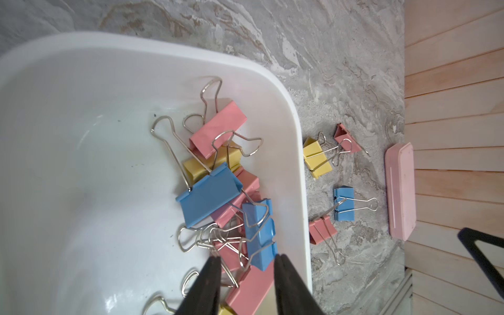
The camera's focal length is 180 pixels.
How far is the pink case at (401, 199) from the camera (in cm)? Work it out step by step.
Physical size ≈ 20.5 cm
Opposite edges: (398, 143), (404, 240)
Apparent size = √((404 − 398)² + (240 − 143)²) = 97 px
Distance from the camera = focal length × physical size ÷ apparent size = 180 × 20.5 ÷ 97 = 38.0 cm
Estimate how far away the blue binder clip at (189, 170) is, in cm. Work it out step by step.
Physical size ≈ 8.0 cm
Opposite edges: (155, 120), (216, 209)
Apparent size = √((216 − 155)² + (209 − 120)²) = 108 px
Distance from the camera = focal length × physical size ÷ apparent size = 180 × 8.0 ÷ 108 = 13.3 cm
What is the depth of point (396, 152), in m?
0.369
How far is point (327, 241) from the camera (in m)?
0.279
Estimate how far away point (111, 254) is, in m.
0.124
